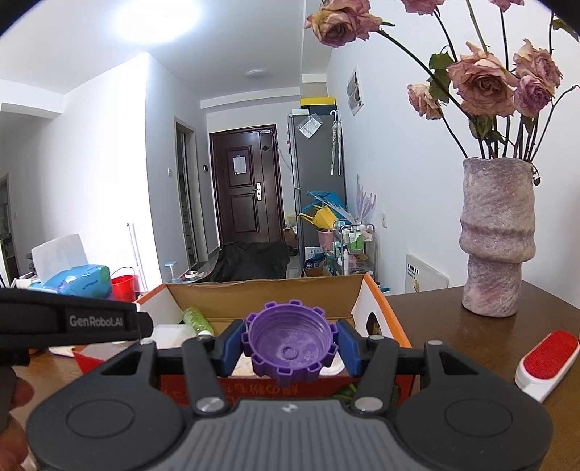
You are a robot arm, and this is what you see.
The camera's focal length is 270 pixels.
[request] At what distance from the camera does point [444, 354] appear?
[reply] 7.8 centimetres.
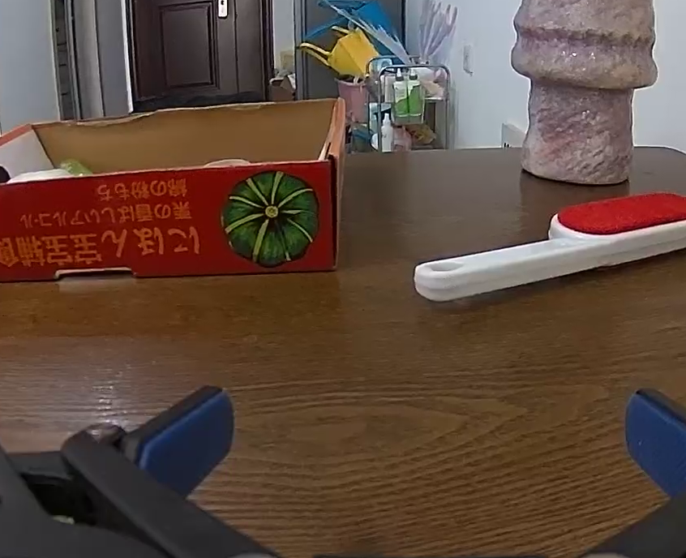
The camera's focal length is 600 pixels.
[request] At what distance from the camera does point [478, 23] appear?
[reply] 166.1 centimetres.
